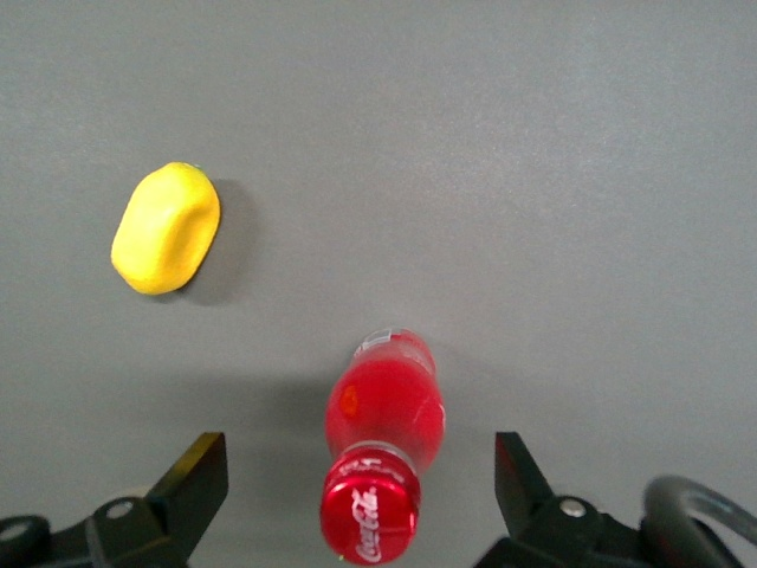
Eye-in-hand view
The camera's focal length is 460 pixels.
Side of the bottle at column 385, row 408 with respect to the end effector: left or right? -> Right!
